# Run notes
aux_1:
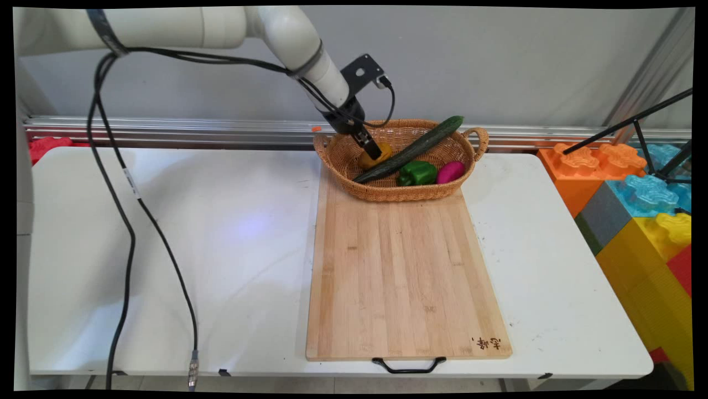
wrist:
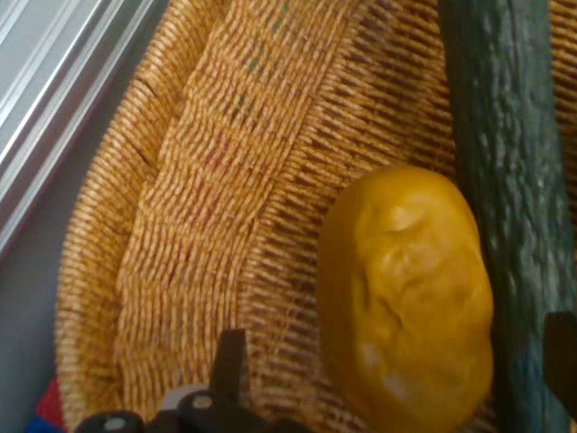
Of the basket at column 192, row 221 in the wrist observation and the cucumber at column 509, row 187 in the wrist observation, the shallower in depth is the cucumber.
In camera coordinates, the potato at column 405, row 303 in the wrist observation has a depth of 0.21 m.
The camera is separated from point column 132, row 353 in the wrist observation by 0.24 m.
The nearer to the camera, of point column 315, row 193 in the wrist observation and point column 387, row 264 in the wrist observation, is point column 387, row 264 in the wrist observation.
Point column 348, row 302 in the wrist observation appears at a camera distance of 0.22 m.
